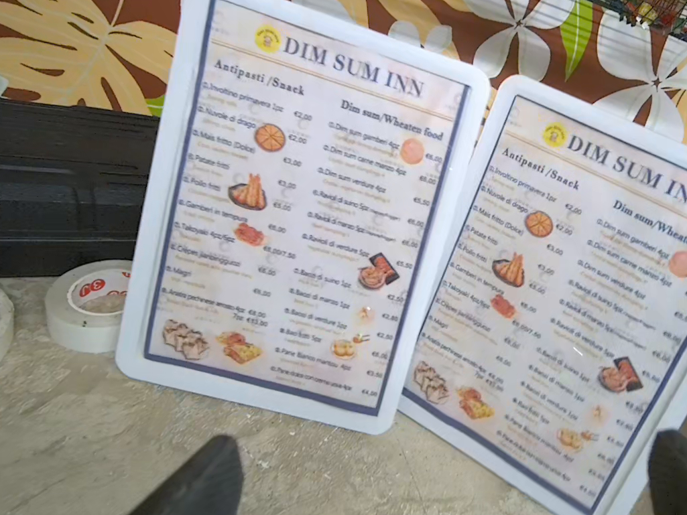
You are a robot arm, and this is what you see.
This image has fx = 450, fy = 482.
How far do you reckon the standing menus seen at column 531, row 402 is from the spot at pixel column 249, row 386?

173 mm.

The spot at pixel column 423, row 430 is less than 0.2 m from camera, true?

Nope.

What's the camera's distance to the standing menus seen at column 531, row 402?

275 mm.

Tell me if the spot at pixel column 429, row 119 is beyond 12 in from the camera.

Nope.

